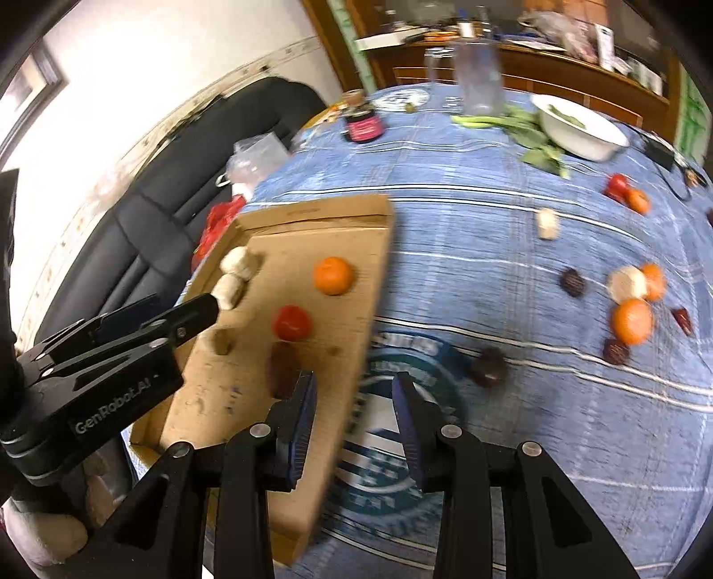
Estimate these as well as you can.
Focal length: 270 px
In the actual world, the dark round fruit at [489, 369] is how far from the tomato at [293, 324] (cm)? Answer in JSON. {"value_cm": 14.5}
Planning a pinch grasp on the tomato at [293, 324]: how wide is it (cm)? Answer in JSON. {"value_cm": 2.9}
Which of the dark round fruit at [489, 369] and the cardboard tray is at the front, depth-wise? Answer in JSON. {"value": "dark round fruit"}
